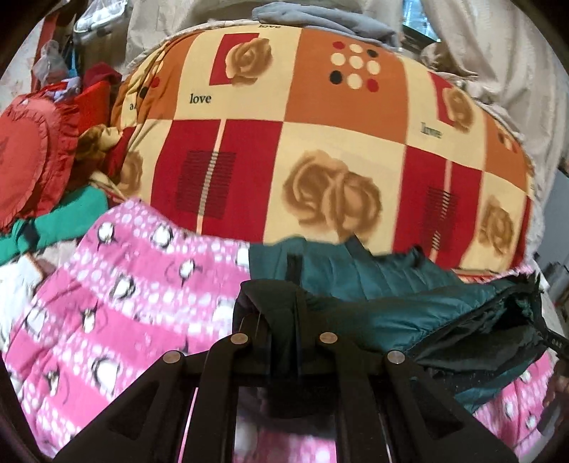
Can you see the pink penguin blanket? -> yes
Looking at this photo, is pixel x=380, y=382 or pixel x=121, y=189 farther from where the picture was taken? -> pixel x=121, y=189
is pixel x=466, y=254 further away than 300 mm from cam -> yes
